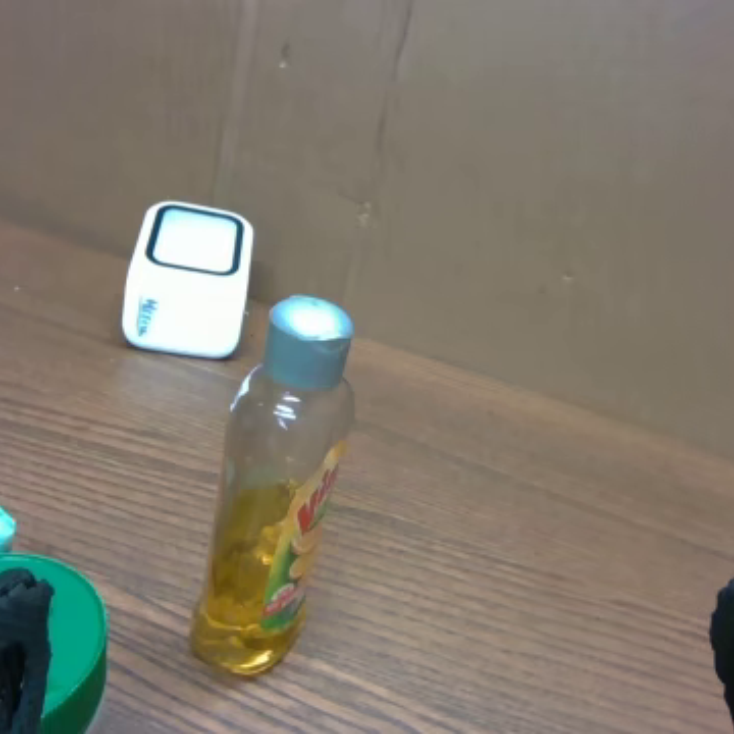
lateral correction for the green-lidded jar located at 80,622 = left
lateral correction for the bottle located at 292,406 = left
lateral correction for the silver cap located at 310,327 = left
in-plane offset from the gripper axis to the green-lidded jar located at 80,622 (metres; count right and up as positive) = [-0.094, -0.079]
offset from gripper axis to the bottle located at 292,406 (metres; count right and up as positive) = [-0.039, -0.042]
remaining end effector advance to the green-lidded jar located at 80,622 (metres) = 0.072
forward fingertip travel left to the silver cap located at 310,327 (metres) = 0.146
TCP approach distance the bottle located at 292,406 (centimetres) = 13.9
